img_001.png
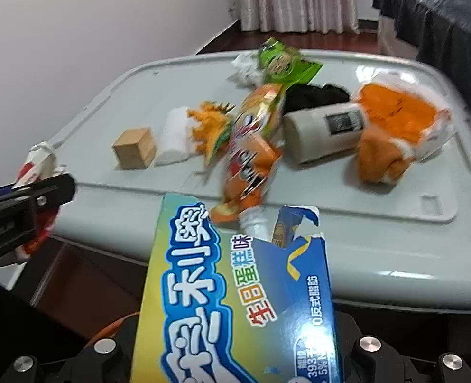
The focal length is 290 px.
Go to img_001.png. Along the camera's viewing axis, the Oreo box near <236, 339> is 2.6 in out.
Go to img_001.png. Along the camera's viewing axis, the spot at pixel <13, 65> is 21.1 in out.
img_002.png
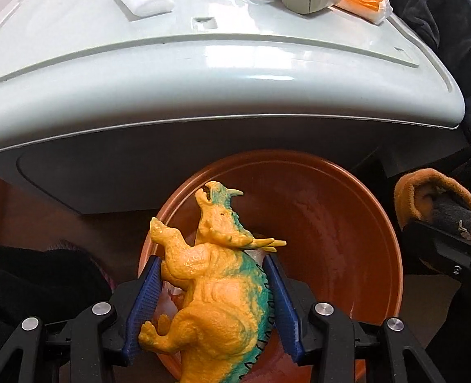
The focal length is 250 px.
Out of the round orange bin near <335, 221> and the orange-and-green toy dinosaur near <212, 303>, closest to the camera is the orange-and-green toy dinosaur.
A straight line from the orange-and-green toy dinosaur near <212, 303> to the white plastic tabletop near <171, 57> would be 6.1 in long.
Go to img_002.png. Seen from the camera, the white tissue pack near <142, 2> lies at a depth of 6.5 in.
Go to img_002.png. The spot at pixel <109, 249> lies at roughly 17.0 in from the camera.
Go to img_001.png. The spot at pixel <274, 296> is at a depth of 3.0 in.
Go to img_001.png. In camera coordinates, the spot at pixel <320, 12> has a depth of 66.2 in.
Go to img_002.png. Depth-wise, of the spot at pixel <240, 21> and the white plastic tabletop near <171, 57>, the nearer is the white plastic tabletop near <171, 57>.
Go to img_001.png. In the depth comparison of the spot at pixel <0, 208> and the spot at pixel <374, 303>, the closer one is the spot at pixel <0, 208>.
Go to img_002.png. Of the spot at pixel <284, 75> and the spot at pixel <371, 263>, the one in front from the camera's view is the spot at pixel <284, 75>.
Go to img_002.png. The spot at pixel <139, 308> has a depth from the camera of 3.1 in.
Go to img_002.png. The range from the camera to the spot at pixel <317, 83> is 6.1 in.
